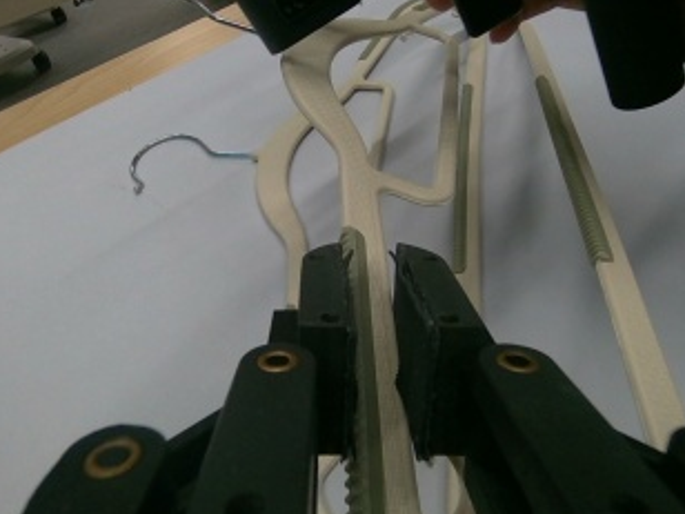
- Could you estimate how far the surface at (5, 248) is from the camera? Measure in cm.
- roughly 25.9cm
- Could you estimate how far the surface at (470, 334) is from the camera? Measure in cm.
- roughly 7.6cm
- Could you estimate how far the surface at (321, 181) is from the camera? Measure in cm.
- roughly 27.2cm
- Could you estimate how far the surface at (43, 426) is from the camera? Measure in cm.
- roughly 19.5cm
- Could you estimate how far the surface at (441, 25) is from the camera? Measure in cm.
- roughly 36.3cm
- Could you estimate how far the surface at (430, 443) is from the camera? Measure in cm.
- roughly 7.7cm
